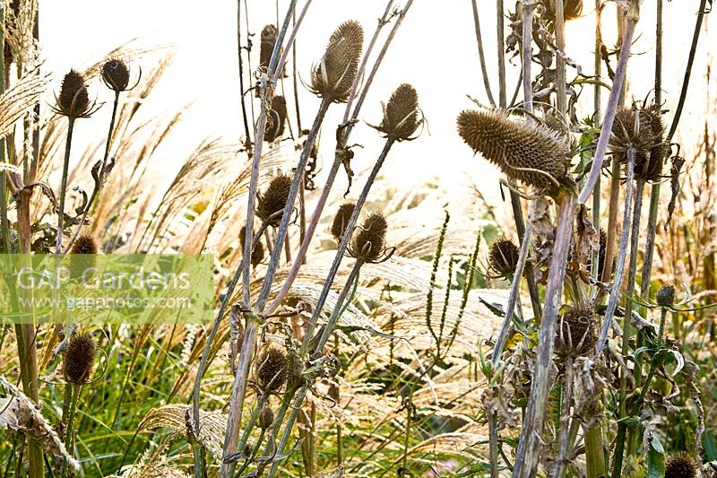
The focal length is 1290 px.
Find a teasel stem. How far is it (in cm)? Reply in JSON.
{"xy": [545, 343], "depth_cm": 77.6}
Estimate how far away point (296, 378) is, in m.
0.93
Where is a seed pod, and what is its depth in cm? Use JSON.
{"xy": [518, 148], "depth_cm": 79.2}
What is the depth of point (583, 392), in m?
0.82
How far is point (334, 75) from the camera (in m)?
0.94
